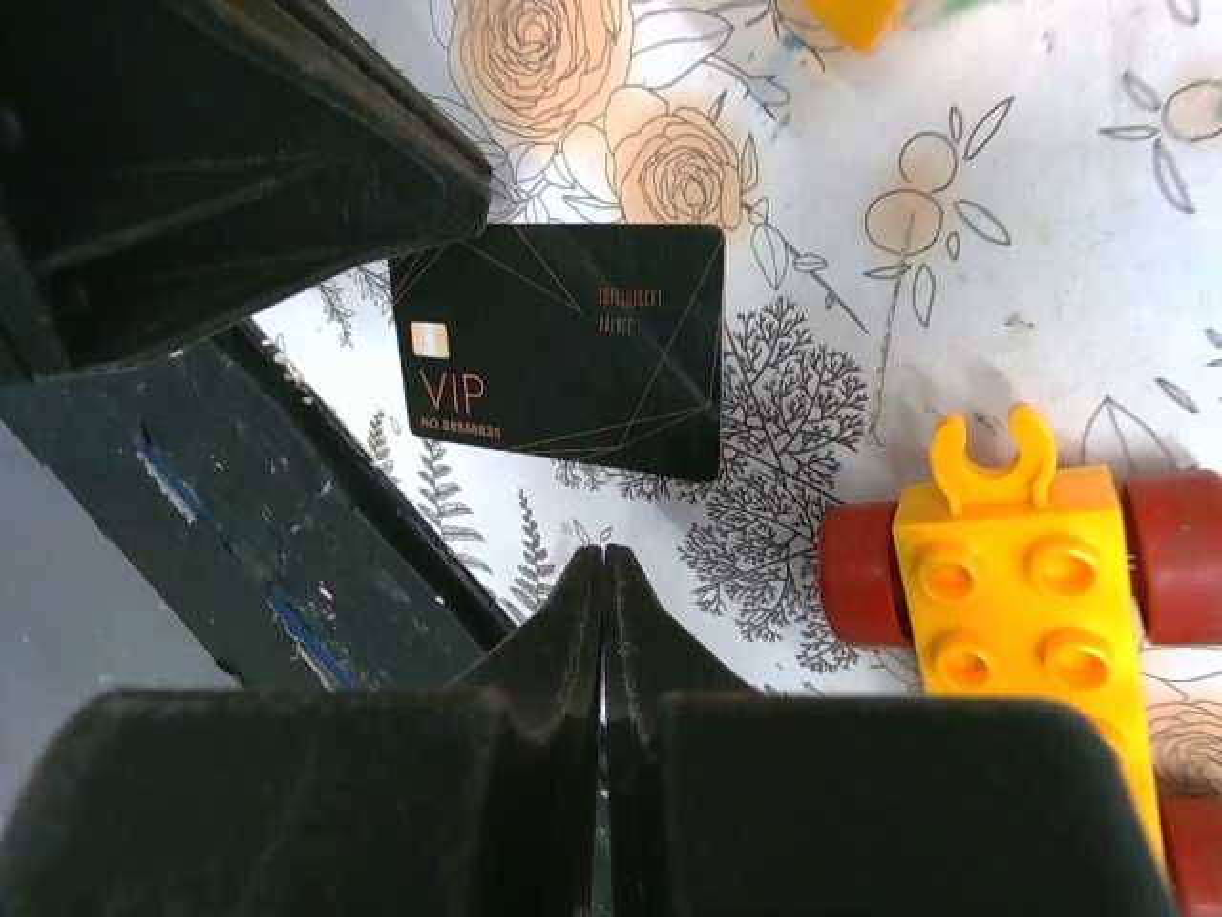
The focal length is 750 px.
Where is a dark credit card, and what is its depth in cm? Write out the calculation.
Pixel: (558, 342)
Edge pixels: (554, 456), (558, 225)
Size in the image = √((558 - 554)² + (456 - 225)²) = 231 px
Actual size ≈ 5.3 cm
Depth = focal length × actual size / size in the image = 750 × 5.3 / 231 = 17.2 cm
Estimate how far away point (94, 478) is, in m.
0.283
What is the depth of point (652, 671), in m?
0.086
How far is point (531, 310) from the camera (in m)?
0.170
